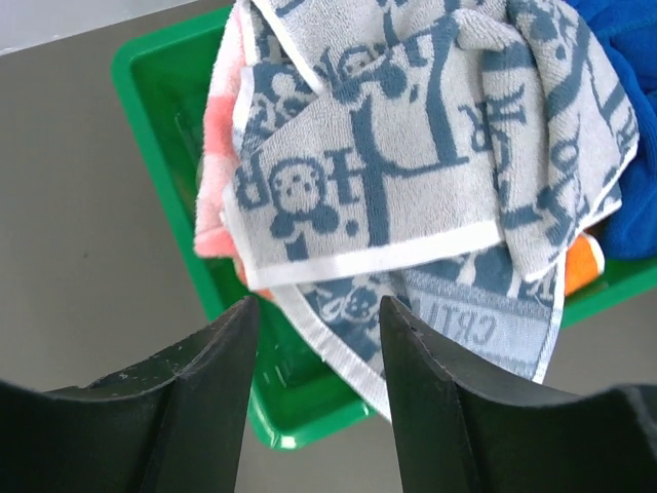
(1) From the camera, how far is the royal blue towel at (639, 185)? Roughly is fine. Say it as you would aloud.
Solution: Twenty-five centimetres
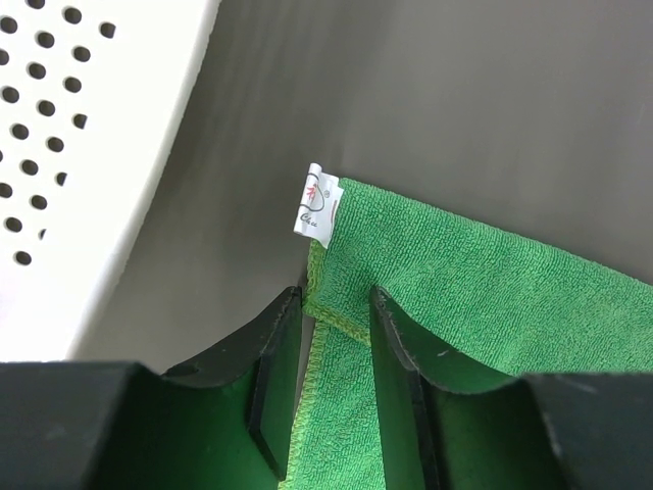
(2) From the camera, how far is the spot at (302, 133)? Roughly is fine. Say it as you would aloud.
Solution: Fifteen centimetres
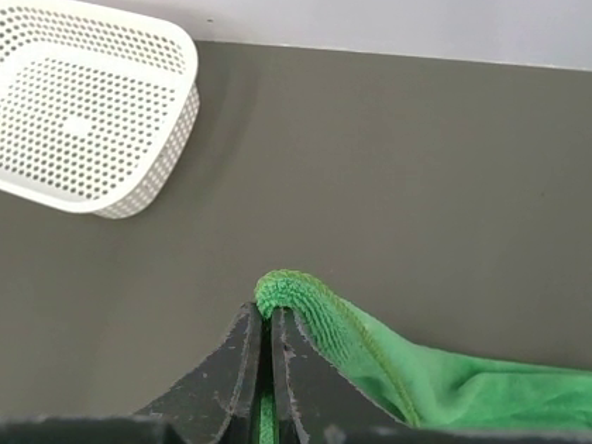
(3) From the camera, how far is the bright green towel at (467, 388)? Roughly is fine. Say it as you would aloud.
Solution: Forty-eight centimetres
